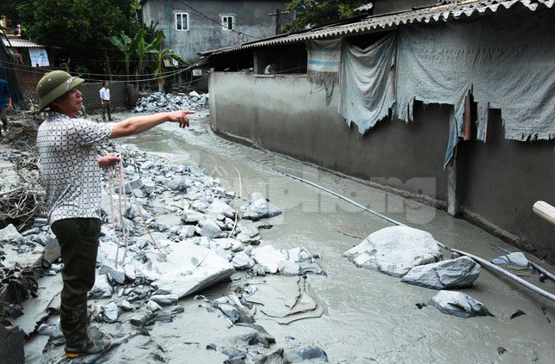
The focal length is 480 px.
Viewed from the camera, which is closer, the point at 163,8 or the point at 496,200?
the point at 496,200

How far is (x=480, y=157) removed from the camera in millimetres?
6625

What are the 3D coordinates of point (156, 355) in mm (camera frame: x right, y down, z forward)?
(-827, 1184, 3273)

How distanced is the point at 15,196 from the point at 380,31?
20.3ft

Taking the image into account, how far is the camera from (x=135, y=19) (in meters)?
30.8

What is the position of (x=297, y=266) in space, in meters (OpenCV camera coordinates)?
(0.22, 0.92, 5.22)

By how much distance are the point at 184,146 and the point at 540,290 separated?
11.4 meters

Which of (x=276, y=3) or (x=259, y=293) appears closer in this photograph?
(x=259, y=293)

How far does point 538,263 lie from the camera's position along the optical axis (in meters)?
5.48

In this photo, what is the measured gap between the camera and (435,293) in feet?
15.7

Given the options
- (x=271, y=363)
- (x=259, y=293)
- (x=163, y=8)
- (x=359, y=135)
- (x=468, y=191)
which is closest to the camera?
(x=271, y=363)

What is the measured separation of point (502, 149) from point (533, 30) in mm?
1504

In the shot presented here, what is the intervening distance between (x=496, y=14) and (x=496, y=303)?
3419mm

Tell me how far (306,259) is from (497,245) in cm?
252

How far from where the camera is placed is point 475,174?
676 cm

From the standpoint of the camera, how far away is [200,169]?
10367 millimetres

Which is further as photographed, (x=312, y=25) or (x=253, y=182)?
(x=312, y=25)

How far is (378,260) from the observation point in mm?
5387

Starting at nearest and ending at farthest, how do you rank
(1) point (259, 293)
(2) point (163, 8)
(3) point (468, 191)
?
1. (1) point (259, 293)
2. (3) point (468, 191)
3. (2) point (163, 8)

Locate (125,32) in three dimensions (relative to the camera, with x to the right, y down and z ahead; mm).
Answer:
(-7728, -7597, 24375)

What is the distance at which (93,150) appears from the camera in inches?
122

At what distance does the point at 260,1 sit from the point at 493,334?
88.3ft

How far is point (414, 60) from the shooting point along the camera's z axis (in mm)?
7633
